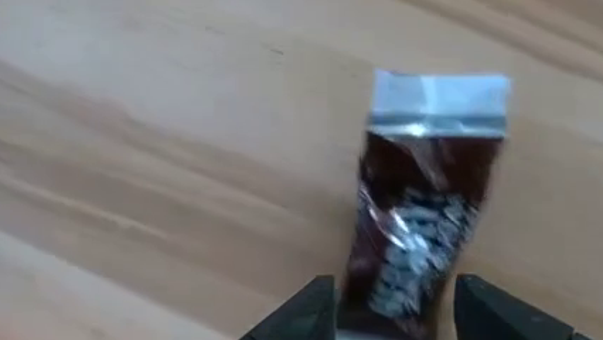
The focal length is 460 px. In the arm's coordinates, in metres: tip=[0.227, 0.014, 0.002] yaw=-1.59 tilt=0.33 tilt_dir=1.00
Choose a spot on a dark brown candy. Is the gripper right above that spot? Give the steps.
Dark brown candy: pixel (416, 244)
Where the gripper would land: (405, 288)
Offset right in the picture ≈ 0.003 m
Offset up in the picture ≈ 0.011 m
Picture right, in the arm's axes = (cos(yaw), sin(yaw)) = (cos(-1.59), sin(-1.59)) = (-0.019, -1.000)
Picture up, in the arm's axes = (-sin(yaw), cos(yaw)) = (1.000, -0.019)
Move = offset right × picture right + offset up × picture up = 0.003 × (-0.019, -1.000) + 0.011 × (1.000, -0.019) = (0.011, -0.003) m
Target = tip + move = (0.227, 0.014) + (0.011, -0.003) = (0.238, 0.011) m
Length of the move = √(0.011² + (-0.003)²) = 0.011 m
Lined up (within 0.02 m)? 0.011 < 0.02, so yes
